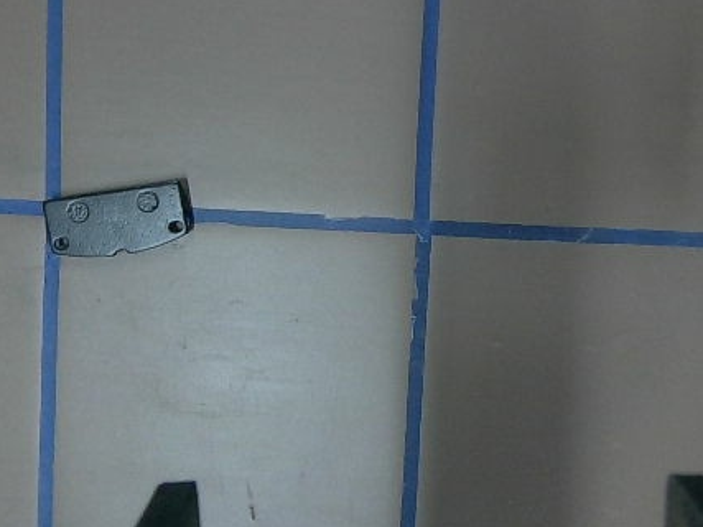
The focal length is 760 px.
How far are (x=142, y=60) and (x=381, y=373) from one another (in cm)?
25.3

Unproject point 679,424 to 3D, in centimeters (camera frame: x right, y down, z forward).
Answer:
(21.2, 10.4, 49.6)

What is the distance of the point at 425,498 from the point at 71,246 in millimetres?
281

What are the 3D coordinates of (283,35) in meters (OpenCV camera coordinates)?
(-0.043, -0.145, 0.478)

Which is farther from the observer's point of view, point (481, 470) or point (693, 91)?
point (481, 470)

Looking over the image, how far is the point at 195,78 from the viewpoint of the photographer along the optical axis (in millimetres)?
484

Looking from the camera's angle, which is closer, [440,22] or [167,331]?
[440,22]

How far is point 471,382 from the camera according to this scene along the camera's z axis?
499 millimetres

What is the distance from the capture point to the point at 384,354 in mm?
500

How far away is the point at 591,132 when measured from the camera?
0.48 metres

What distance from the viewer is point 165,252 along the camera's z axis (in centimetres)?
49.9

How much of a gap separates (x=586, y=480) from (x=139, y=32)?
409mm

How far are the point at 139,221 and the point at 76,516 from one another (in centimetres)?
20.4

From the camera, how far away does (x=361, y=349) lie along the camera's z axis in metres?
0.50

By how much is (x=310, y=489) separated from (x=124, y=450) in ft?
0.41

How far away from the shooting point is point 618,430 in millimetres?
499

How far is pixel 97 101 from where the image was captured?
0.49 m

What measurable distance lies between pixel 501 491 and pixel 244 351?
0.19m

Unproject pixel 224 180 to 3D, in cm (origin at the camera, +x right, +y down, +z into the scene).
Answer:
(-8.2, -5.4, 49.1)

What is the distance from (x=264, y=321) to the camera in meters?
0.50

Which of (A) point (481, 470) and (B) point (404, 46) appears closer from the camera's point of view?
(B) point (404, 46)
